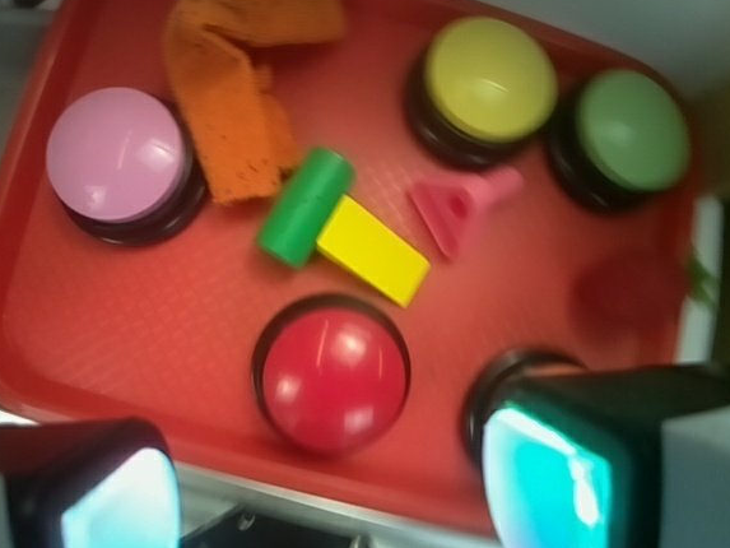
The depth at the surface at <538, 125> is 8.8 inches.
Measured from the camera, the surface at <629, 140> is 9.1 inches away.
Looking through the camera, the surface at <24, 301> is about 8.4 inches away.
Measured from the camera, the surface at <446, 51> is 8.8 inches away.
